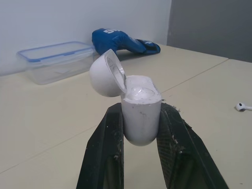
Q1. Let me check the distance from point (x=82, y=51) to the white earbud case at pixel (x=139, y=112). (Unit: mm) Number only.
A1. 443

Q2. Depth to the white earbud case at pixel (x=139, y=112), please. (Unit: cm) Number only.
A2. 7.2

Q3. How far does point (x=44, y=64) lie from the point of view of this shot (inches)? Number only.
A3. 15.7

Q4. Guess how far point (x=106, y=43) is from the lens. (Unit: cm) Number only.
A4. 51.9

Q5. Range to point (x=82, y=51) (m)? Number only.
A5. 0.470

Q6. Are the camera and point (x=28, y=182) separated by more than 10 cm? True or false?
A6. true

